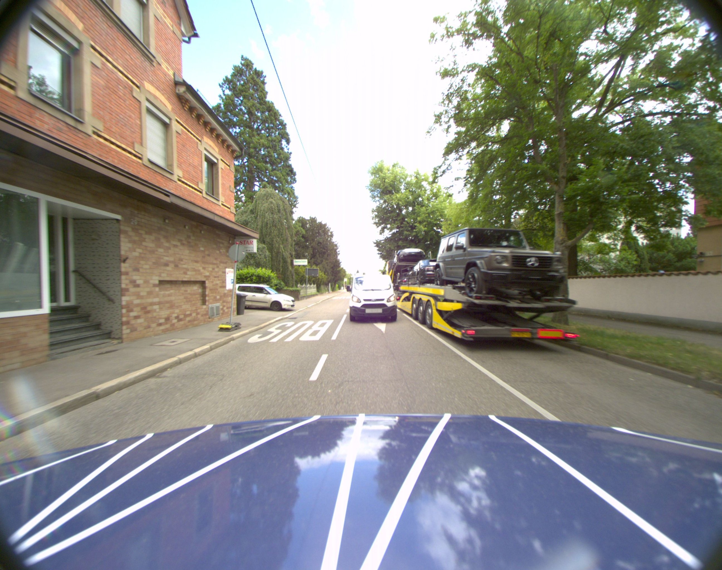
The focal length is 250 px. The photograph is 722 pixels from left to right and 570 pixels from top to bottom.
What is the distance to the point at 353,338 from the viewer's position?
7781 mm

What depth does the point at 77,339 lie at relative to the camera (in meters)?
5.65

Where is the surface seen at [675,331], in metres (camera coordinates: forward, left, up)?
(8.11, -10.02, -1.40)

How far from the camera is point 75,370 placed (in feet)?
15.5

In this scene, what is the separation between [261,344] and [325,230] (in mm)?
37305

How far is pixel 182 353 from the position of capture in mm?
6010

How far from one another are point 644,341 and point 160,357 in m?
12.1

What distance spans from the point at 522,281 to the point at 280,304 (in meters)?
12.5

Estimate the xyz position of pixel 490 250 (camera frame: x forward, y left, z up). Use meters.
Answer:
(5.87, -2.98, 0.86)

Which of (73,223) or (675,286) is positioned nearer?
(73,223)

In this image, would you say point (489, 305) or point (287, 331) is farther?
point (287, 331)

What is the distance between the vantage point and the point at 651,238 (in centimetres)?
1368

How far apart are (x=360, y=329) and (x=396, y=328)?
4.42ft

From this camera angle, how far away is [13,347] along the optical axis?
4.24 metres

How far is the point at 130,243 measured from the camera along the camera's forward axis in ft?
21.0

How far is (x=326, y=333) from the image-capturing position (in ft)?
29.3

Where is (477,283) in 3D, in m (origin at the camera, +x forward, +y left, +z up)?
(5.88, -2.67, 0.10)

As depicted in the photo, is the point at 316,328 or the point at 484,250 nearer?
the point at 484,250

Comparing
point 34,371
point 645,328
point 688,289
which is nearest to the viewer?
point 34,371

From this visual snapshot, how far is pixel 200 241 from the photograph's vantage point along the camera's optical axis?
30.0 ft

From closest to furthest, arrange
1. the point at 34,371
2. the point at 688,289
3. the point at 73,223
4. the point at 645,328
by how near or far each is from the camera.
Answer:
the point at 34,371
the point at 73,223
the point at 688,289
the point at 645,328

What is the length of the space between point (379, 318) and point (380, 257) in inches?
925

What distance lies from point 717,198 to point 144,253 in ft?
64.4
